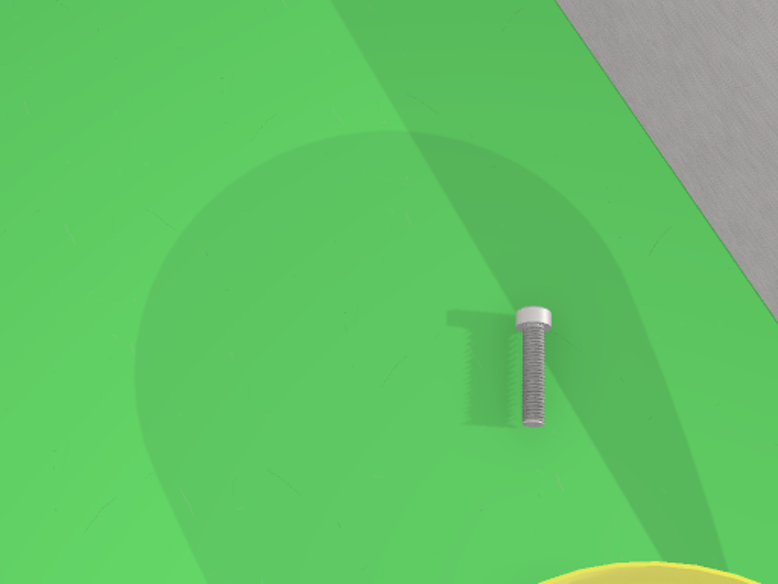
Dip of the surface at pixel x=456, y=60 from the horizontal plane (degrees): 0 deg
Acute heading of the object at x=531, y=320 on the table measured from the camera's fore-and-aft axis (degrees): 2 deg
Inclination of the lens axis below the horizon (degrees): 68 deg
